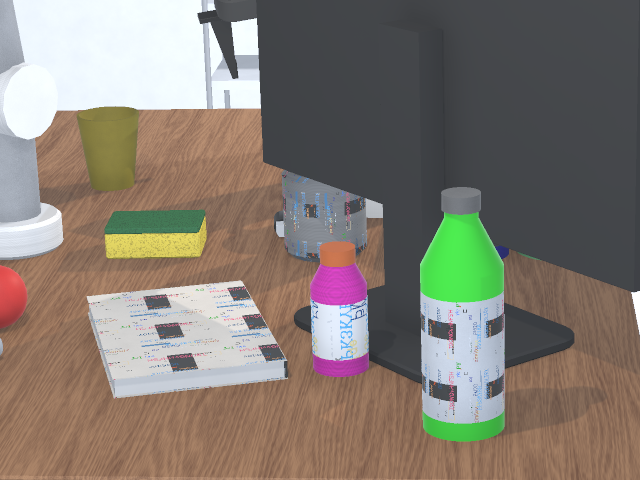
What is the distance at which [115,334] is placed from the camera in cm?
165.8

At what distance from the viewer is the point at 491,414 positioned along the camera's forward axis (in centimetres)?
145.7

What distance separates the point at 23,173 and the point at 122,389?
1.408ft

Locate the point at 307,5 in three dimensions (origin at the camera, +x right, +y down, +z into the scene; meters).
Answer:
(-0.011, -0.215, 1.733)

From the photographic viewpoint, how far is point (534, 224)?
153.2cm

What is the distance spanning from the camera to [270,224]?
79.27 inches

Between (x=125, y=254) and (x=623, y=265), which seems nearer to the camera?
(x=623, y=265)

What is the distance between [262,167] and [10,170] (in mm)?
401

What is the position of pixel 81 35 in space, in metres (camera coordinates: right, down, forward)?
(-0.607, -0.521, 4.809)

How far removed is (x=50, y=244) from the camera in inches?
76.39

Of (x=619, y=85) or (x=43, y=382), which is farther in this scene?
(x=43, y=382)

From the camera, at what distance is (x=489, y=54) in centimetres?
153.5

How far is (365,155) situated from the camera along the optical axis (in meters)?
1.706

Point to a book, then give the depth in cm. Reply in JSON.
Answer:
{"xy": [183, 339], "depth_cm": 164.1}

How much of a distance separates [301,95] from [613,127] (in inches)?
16.45

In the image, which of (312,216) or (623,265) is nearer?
(623,265)

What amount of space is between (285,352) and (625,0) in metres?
0.455

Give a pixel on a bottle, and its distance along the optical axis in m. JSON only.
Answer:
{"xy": [462, 325], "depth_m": 1.427}

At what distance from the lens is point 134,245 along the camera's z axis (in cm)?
191.1
